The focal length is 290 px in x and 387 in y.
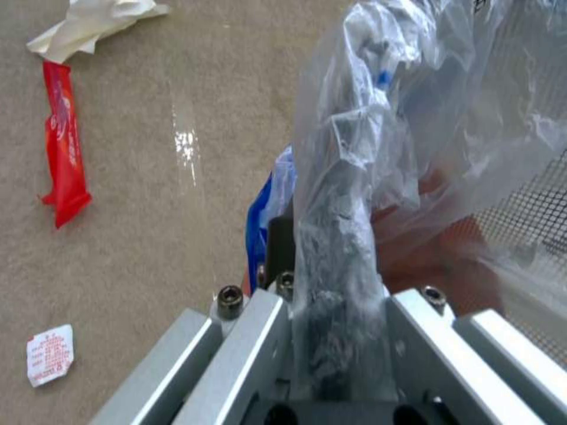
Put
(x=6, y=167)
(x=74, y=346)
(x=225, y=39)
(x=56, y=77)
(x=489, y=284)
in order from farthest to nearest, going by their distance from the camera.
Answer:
(x=225, y=39), (x=56, y=77), (x=6, y=167), (x=74, y=346), (x=489, y=284)

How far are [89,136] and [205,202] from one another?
20.9cm

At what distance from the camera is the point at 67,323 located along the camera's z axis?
382 millimetres

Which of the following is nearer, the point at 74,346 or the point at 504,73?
the point at 504,73

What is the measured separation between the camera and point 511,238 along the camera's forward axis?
0.631ft

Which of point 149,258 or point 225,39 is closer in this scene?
point 149,258

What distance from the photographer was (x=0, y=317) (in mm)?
361

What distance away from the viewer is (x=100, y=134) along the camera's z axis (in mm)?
491

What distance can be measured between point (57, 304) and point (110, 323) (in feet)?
0.227

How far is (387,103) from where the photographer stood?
11.3cm

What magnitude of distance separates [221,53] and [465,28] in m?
0.616

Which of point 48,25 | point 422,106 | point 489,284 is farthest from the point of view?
point 48,25

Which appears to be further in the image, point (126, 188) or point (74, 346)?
point (126, 188)

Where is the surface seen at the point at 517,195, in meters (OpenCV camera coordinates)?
(0.149, -0.008, 0.185)

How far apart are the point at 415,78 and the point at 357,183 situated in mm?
52

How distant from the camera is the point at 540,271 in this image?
183mm

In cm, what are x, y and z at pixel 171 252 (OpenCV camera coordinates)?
(-18.2, 4.9, 46.5)

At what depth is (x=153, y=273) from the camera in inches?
17.48

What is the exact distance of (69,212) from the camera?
1.328 ft

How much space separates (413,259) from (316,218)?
0.132 metres

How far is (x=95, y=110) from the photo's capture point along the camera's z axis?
1.649 feet

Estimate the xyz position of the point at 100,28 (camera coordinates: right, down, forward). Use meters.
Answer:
(-0.330, -0.247, 0.513)

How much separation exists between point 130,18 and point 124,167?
0.244m
